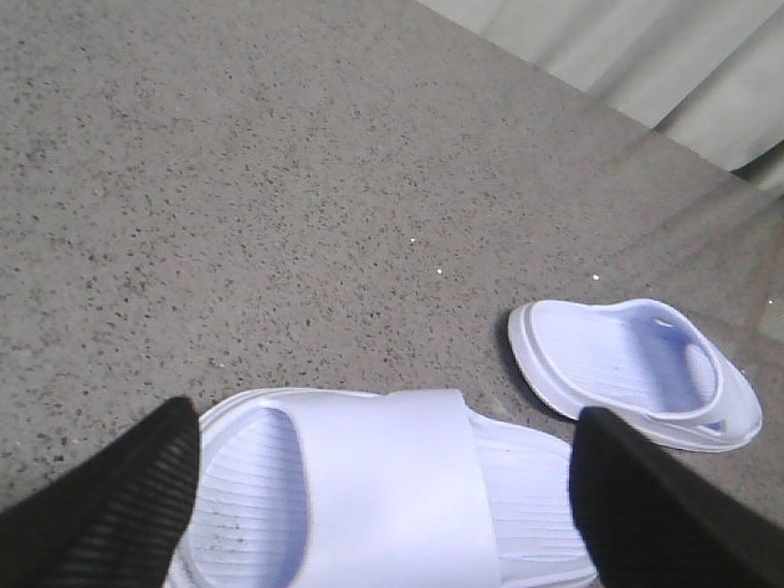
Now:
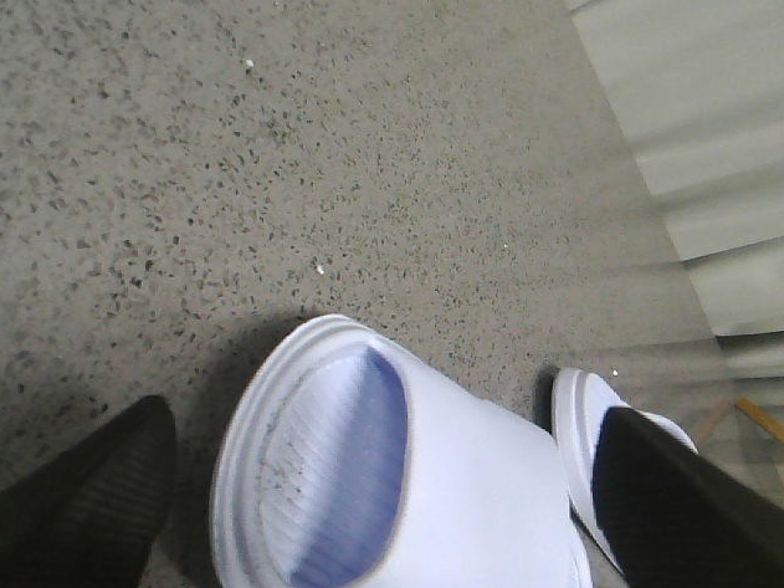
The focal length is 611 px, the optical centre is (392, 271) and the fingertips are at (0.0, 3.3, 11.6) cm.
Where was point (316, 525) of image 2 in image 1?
[269, 557]
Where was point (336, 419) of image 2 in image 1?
[262, 473]
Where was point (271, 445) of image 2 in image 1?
[193, 523]
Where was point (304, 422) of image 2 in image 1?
[224, 491]
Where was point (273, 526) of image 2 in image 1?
[219, 575]
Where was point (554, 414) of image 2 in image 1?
[515, 354]
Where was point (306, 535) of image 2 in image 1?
[261, 568]
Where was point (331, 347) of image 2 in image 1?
[224, 426]
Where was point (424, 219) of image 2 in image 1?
[311, 268]
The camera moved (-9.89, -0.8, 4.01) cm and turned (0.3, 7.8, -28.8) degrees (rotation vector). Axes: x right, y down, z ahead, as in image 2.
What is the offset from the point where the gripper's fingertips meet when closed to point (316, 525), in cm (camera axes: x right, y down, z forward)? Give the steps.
Match in image 1: (269, 557)
Lens distortion: small
With the camera's turn undone = (269, 557) rotated by (-0.3, -7.8, 28.8) degrees = (50, 455)
Disparity in x = 50 − 316 = -266 px
Pixels from centre = 50 − 392 = -342 px
Depth = (focal length × move right − pixels from centre × move ahead) / disparity = (611 × (-9.89) − (-342) × 4.01) / (-266) = (-6042.79 − (-1371.42)) / (-266) = -4671.37 / (-266) = 17.6 cm
Right of the camera = (x − centre x) × depth / focal length = (316 − 392) × 17.6 / 611 = -2.2 cm
Down from the camera = (y − centre y) × depth / focal length = (525 − 271) × 17.6 / 611 = 7.3 cm
Offset = (right, down, depth) − fingertips = (-2.2, 7.3, 17.6) − (0.0, 3.3, 11.6) = (-2.2, 4.0, 6.0) cm
Between the fingers? no
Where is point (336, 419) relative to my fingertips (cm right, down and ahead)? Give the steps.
Match in image 1: (262, 473)
Lens distortion: small
With the camera's turn undone = (262, 473) rotated by (-0.3, -7.8, 28.8) degrees = (87, 373)
Disparity in x = 87 − 336 = -249 px
Pixels from centre = 87 − 392 = -305 px
Depth = (focal length × move right − pixels from centre × move ahead) / disparity = (611 × (-9.89) − (-305) × 4.01) / (-249) = (-6042.79 − (-1223.05)) / (-249) = -4819.74 / (-249) = 19.4 cm
Right of the camera = (x − centre x) × depth / focal length = (336 − 392) × 19.4 / 611 = -1.8 cm
Down from the camera = (y − centre y) × depth / focal length = (419 − 271) × 19.4 / 611 = 4.7 cm
Offset = (right, down, depth) − fingertips = (-1.8, 4.7, 19.4) − (0.0, 3.3, 11.6) = (-1.8, 1.4, 7.8) cm
Between the fingers? no
